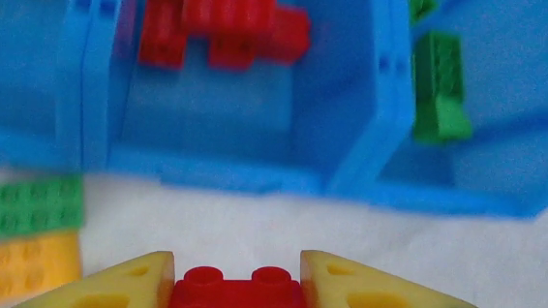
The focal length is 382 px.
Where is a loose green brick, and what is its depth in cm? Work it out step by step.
Location: (40, 203)
Edge pixels: (35, 178), (41, 233)
Size in the image = √((41 − 35)² + (233 − 178)²) = 55 px
Actual size ≈ 3.3 cm
Distance = focal length × actual size ÷ size in the image = 382 × 3.3 ÷ 55 = 22.9 cm
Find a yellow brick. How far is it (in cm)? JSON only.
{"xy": [24, 262], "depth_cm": 21.7}
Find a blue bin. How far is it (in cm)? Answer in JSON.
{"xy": [220, 173], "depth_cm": 21.8}
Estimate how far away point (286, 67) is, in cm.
31.1
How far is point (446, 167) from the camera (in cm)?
32.4
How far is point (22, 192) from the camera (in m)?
0.23
